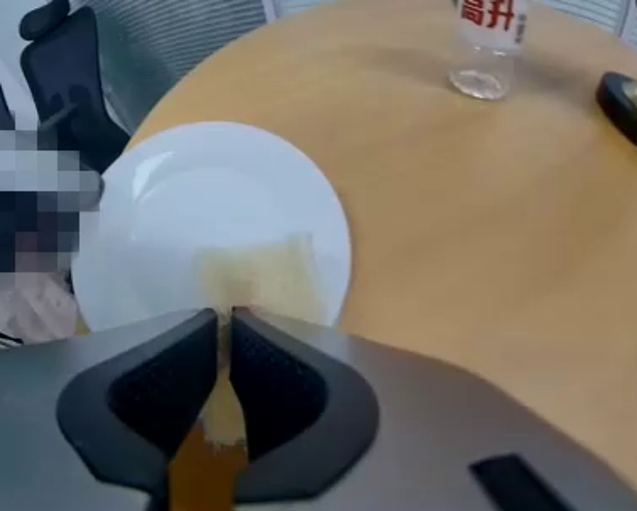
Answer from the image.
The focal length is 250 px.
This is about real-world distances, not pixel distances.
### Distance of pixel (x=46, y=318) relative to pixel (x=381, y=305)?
Approximately 168.1 cm

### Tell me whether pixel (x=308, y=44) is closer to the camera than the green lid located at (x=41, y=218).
Green lid not found

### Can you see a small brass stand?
Nope

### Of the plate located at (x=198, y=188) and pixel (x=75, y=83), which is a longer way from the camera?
Pixel (x=75, y=83)

